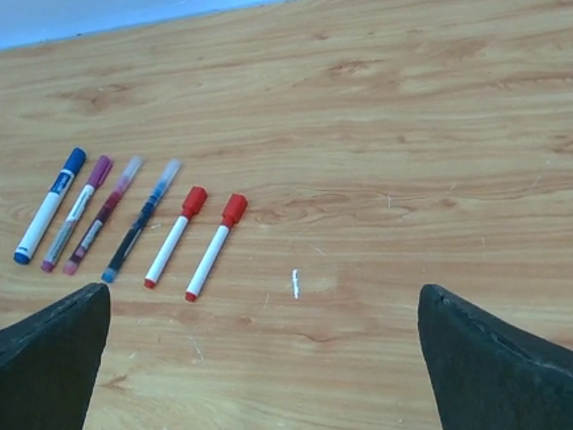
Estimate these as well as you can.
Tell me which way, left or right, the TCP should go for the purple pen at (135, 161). Looks like left.
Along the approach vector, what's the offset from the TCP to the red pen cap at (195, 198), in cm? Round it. Something like 25 cm.
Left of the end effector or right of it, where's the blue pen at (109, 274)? Going by the photo, left.
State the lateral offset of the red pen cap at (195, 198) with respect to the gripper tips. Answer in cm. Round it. 6 cm left, more or less.
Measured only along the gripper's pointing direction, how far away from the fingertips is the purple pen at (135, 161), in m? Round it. 0.32 m forward.
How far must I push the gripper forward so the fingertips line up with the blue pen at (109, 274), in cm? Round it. The blue pen at (109, 274) is 18 cm ahead.
